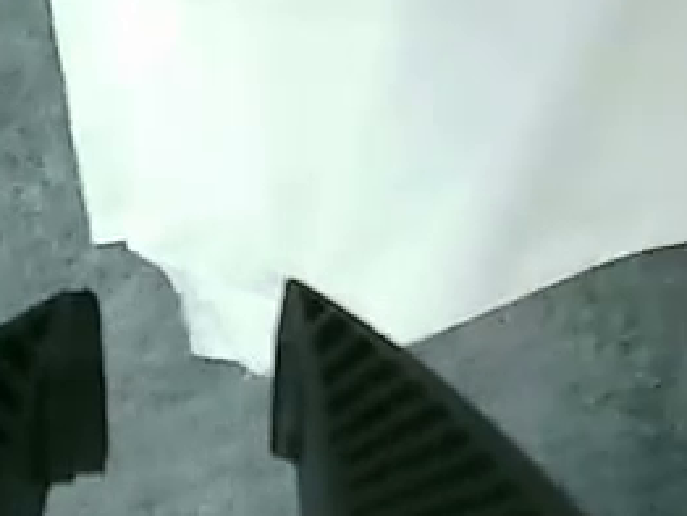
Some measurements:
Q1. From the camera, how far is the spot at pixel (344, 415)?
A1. 11.3cm

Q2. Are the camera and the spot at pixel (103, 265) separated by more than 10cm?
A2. yes

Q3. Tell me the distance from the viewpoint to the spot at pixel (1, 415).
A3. 11.1cm

